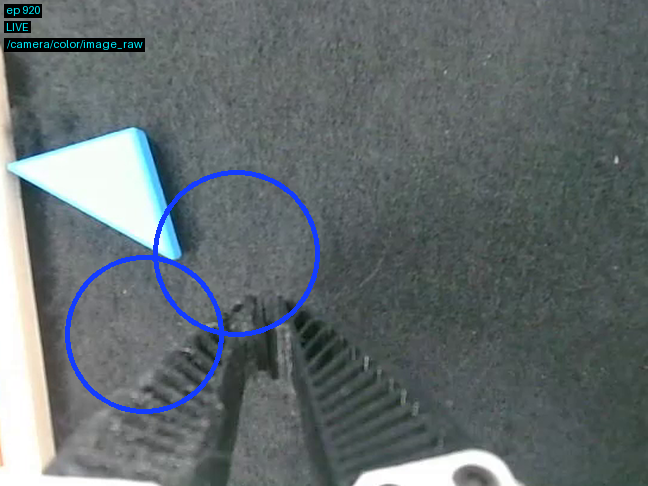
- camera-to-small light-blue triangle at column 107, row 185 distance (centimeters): 13.4
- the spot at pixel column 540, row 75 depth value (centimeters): 14.0
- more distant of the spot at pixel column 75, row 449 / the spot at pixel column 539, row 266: spot at pixel column 539, row 266
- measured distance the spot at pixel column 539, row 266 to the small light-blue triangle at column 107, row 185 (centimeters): 11.4
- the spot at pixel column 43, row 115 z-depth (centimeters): 13.9
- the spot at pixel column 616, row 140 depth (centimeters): 14.2
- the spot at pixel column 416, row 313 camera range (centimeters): 14.6
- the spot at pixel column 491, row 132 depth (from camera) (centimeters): 14.2
